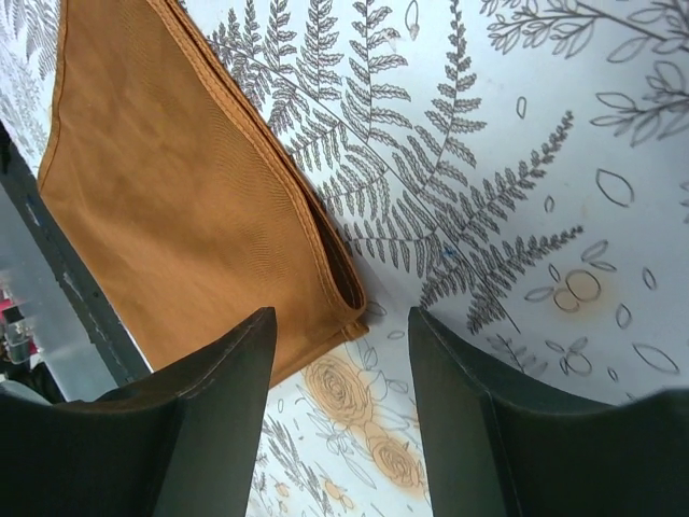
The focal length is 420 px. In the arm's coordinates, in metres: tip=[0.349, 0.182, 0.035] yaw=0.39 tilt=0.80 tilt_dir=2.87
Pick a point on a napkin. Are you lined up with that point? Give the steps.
Napkin: at (184, 194)
Where the gripper would land, going straight down: (368, 299)
Error right in the image ≈ -0.123 m
Error up in the image ≈ 0.021 m
Image right, in the arm's axes = (cos(yaw), sin(yaw)) = (cos(0.39), sin(0.39)) = (0.925, 0.380)
Image up, in the arm's axes = (-sin(yaw), cos(yaw)) = (-0.380, 0.925)
Move = error right × image right + error up × image up = -0.123 × (0.925, 0.380) + 0.021 × (-0.380, 0.925) = (-0.122, -0.027) m
Target = tip + move = (0.349, 0.182) + (-0.122, -0.027) = (0.227, 0.155) m
Length of the move = √((-0.122)² + (-0.027)²) = 0.125 m
Lined up (within 0.02 m)? 0.125 ≥ 0.02, so no
